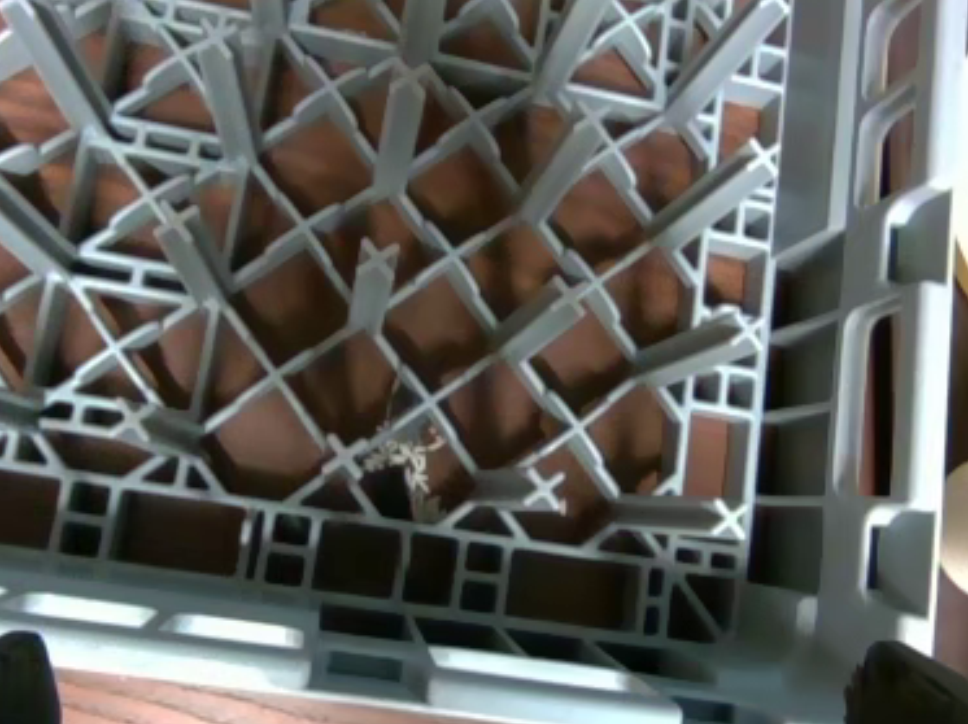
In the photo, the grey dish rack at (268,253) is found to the left of the gripper.
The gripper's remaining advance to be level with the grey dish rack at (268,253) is 22 cm.
